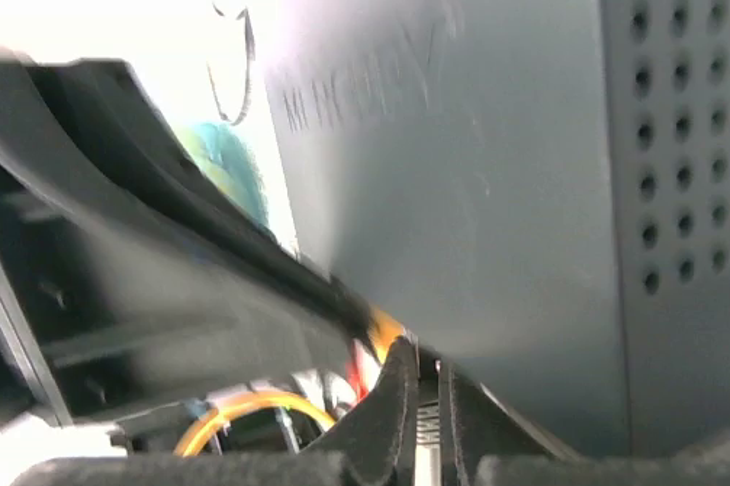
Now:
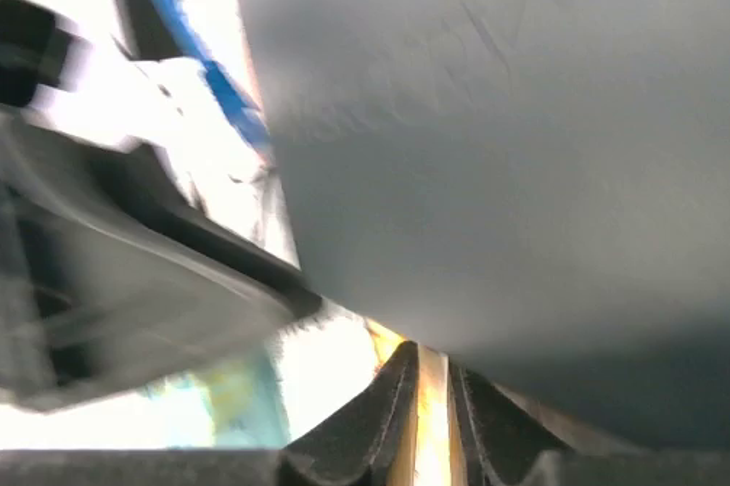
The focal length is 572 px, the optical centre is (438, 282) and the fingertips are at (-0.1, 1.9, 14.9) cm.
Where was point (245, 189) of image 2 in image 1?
[233, 24]
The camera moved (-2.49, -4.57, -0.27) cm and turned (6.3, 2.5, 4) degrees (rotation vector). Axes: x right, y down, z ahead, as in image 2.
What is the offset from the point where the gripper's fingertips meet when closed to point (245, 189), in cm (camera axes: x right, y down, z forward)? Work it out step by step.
Match in image 1: (233, 24)
Lens distortion: small
Corrected for the turn = (233, 24) rotated by (-6.3, -2.5, -4) degrees = (198, 108)
Parallax in y = 108 − 189 = -81 px
Pixels from centre = 108 − 282 = -174 px
Depth = (focal length × move down − pixels from centre × move ahead) / parallax = (572 × (-4.57) − (-174) × (-0.27)) / (-81) = (-2614.04 − 46.98) / (-81) = -2661.02 / (-81) = 32.9 cm
Right of the camera = (x − centre x) × depth / focal length = (245 − 438) × 32.9 / 572 = -11.1 cm
Down from the camera = (y − centre y) × depth / focal length = (189 − 282) × 32.9 / 572 = -5.3 cm
Offset = (right, down, depth) − fingertips = (-11.1, -5.3, 32.9) − (-0.1, 1.9, 14.9) = (-11.0, -7.2, 18.0) cm
Between the fingers? no
